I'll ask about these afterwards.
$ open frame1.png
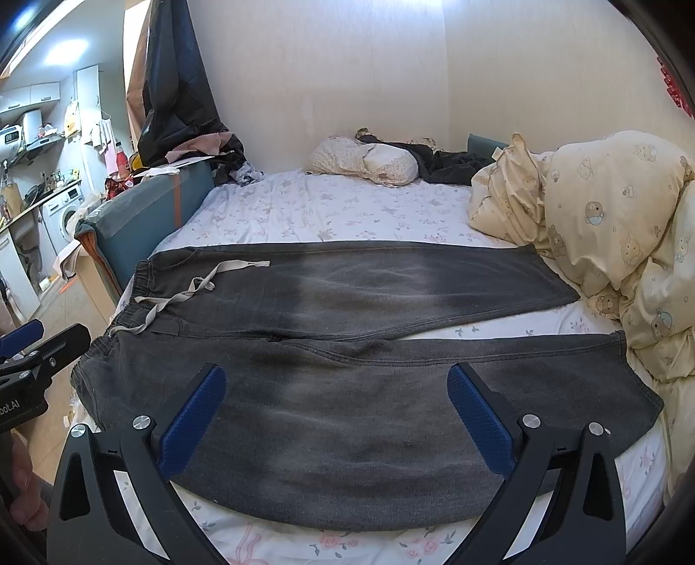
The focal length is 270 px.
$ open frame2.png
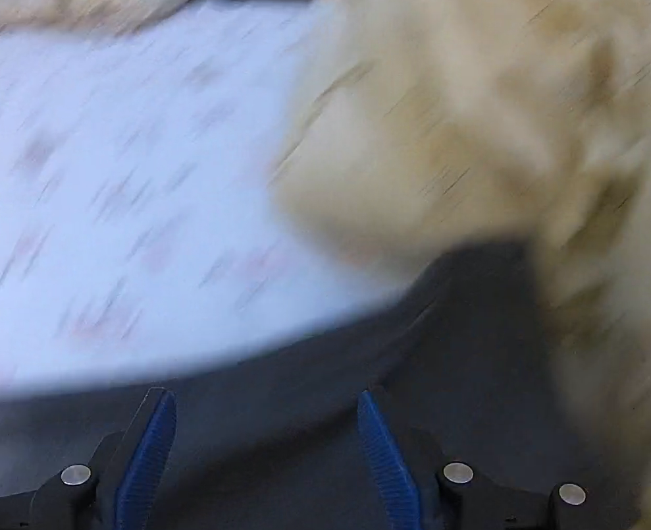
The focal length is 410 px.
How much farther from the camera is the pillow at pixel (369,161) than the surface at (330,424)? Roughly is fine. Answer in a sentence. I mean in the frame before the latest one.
Relative to the surface at (330,424), the pillow at pixel (369,161) is further back by 781 mm.

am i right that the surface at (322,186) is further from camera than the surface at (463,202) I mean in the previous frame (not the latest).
Yes.

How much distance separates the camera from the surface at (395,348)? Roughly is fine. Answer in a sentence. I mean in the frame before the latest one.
In camera coordinates, the surface at (395,348) has a depth of 361 mm.

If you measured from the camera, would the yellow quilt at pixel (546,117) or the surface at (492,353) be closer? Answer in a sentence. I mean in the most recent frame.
Looking at the yellow quilt at pixel (546,117) and the surface at (492,353), the camera sits closer to the yellow quilt at pixel (546,117).

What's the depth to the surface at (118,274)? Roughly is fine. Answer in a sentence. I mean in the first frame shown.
The distance from the camera to the surface at (118,274) is 437 mm.

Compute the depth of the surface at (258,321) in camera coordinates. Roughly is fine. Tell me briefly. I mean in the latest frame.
The depth of the surface at (258,321) is 237 mm.

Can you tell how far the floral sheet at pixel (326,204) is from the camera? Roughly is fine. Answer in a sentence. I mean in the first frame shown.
From the lens, the floral sheet at pixel (326,204) is about 838 mm away.

